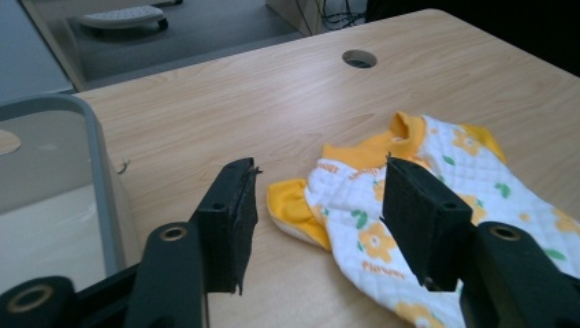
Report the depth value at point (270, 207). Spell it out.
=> Twenty-four centimetres.
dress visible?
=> Yep.
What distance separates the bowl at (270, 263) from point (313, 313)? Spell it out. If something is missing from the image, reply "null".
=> null
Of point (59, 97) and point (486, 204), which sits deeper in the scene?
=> Point (486, 204).
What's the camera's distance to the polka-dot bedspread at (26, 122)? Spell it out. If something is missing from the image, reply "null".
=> null
